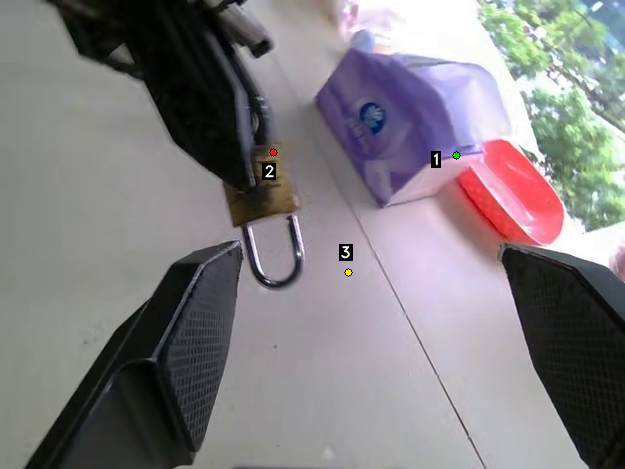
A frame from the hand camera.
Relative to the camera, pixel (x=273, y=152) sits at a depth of 13.2 cm.
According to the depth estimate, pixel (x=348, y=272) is 29.6 cm from the camera.
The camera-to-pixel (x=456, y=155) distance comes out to 30.4 cm.
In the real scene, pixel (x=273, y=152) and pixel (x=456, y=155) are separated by 21.8 cm, point to point.
